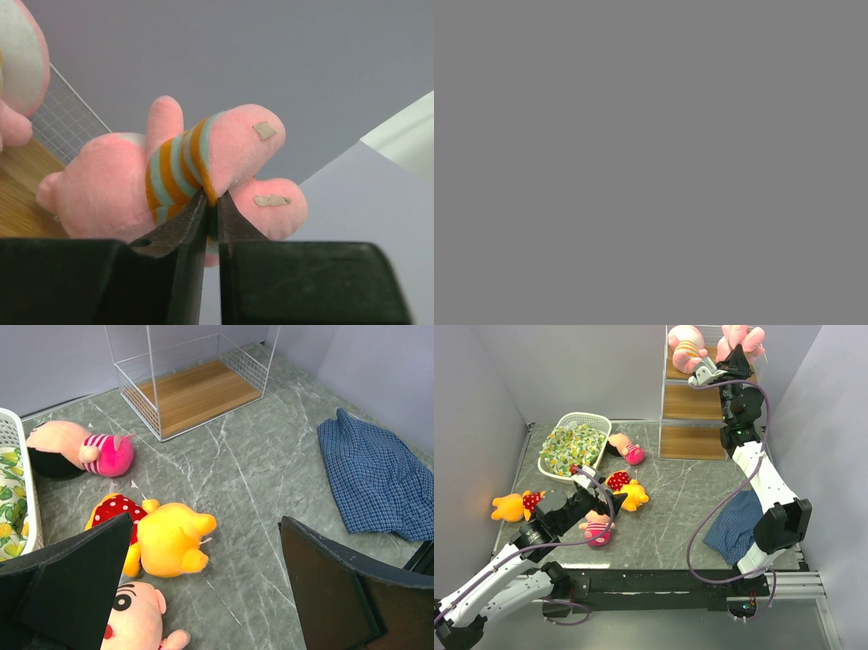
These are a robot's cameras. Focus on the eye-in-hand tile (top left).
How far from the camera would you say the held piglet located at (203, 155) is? 5.3 inches
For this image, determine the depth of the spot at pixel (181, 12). 12.9 inches
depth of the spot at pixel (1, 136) 7.2 inches
